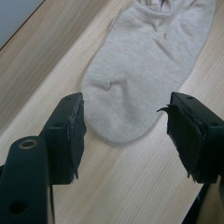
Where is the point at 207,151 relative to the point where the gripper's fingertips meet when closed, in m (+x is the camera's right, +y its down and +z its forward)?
(0.027, 0.013, -0.033)

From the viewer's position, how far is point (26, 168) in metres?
0.062

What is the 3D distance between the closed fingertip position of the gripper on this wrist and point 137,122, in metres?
0.076

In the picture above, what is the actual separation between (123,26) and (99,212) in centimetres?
17.0

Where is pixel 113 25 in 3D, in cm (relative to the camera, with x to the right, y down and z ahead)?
(0.1, -8.2, 19.2)

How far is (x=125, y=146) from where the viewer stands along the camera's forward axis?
0.182 metres

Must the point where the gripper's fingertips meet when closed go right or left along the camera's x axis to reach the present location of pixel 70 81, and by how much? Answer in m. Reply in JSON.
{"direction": "left", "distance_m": 0.047}

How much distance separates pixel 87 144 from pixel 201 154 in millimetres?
113

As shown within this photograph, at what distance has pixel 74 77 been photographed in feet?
0.593

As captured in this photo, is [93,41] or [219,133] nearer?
[219,133]

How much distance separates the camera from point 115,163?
17.9cm

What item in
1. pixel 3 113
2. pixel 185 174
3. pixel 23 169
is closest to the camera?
pixel 23 169

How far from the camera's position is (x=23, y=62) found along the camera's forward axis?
0.175 metres

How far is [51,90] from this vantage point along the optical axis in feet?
0.579

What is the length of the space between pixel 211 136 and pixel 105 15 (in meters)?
0.160

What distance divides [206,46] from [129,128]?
11.8 cm

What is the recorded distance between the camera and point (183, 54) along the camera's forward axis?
7.91 inches

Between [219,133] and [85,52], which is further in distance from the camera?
[85,52]

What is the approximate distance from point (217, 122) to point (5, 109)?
15.8 centimetres

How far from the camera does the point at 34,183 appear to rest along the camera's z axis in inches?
2.23

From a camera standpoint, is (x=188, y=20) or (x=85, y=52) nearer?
(x=85, y=52)

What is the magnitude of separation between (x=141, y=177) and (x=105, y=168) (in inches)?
1.34

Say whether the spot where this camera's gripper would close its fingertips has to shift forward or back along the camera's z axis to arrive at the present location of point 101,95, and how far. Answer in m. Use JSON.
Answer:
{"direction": "forward", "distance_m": 0.072}

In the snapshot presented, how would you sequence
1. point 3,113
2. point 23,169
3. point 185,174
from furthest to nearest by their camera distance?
point 185,174, point 3,113, point 23,169

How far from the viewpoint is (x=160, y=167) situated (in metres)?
0.185

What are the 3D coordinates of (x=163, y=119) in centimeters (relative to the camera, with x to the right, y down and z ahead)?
(4.8, 0.7, 19.0)

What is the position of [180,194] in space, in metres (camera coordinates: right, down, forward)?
(0.063, 0.076, 0.186)
